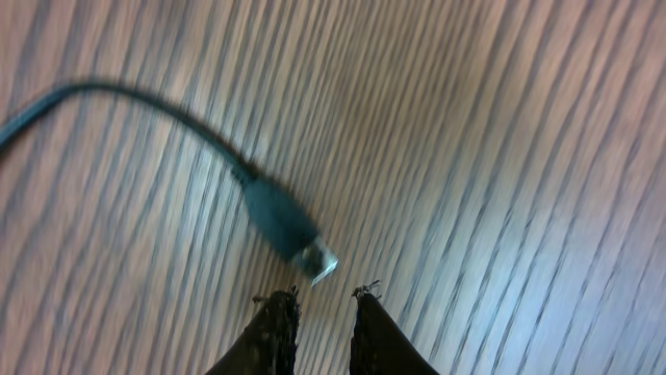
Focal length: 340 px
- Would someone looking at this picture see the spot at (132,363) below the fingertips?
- Yes.
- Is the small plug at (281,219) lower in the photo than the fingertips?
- No.
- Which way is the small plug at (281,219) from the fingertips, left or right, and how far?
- Probably 1.7 cm to the left.
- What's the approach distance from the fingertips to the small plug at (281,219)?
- The small plug at (281,219) is 3.1 cm ahead.
